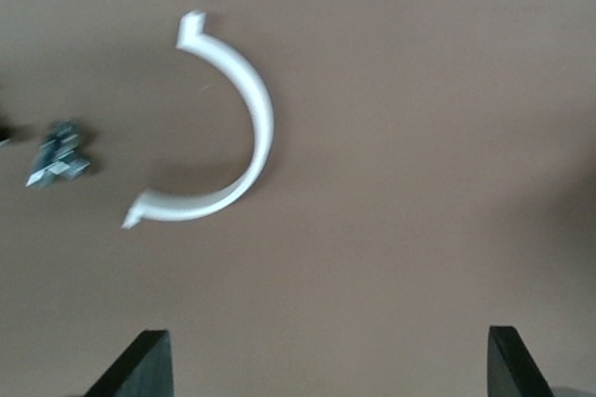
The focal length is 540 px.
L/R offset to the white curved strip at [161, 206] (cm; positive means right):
-17.1
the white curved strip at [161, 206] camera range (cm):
47.1
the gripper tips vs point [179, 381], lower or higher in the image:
higher
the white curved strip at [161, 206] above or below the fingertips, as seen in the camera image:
above
